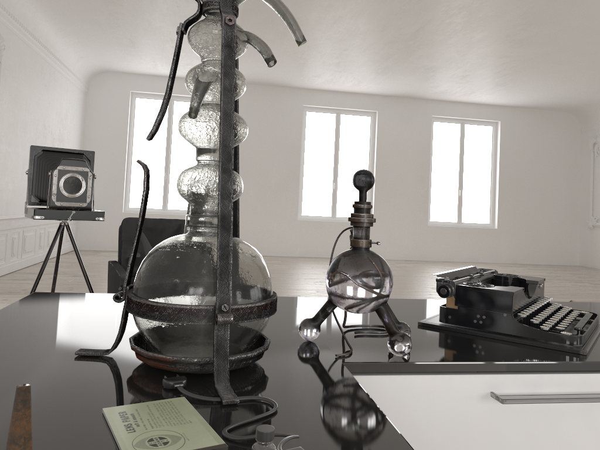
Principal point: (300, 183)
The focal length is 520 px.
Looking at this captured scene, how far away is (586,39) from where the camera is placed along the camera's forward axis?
25.3 ft

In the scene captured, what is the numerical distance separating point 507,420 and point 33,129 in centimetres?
841

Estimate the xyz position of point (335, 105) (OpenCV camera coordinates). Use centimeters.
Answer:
(82, -180, 1196)

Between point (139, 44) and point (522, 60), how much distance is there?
664 cm

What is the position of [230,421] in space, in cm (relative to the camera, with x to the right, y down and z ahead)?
(-8, 26, 57)

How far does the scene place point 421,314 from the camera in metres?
1.21

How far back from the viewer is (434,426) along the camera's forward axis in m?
0.83

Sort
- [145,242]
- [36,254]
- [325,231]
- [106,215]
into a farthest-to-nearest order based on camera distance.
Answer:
[325,231] > [106,215] > [36,254] > [145,242]

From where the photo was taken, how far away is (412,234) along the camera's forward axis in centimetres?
1217

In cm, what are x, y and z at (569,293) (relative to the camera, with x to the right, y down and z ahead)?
(410, 168, 788)

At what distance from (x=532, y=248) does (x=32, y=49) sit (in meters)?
11.4

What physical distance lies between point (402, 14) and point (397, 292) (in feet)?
12.6

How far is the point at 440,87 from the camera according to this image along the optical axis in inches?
437

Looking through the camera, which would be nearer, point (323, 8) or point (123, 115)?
point (323, 8)

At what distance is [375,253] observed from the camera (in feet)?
2.98

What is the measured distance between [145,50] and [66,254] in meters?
4.17

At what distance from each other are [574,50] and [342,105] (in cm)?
506

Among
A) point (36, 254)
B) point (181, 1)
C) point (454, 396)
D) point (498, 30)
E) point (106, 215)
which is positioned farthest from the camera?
point (106, 215)

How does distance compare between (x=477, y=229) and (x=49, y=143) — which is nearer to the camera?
(x=49, y=143)

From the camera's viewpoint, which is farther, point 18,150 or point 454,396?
point 18,150

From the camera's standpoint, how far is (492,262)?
12.5m

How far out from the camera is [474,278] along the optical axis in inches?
48.2

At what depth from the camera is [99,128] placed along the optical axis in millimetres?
11051
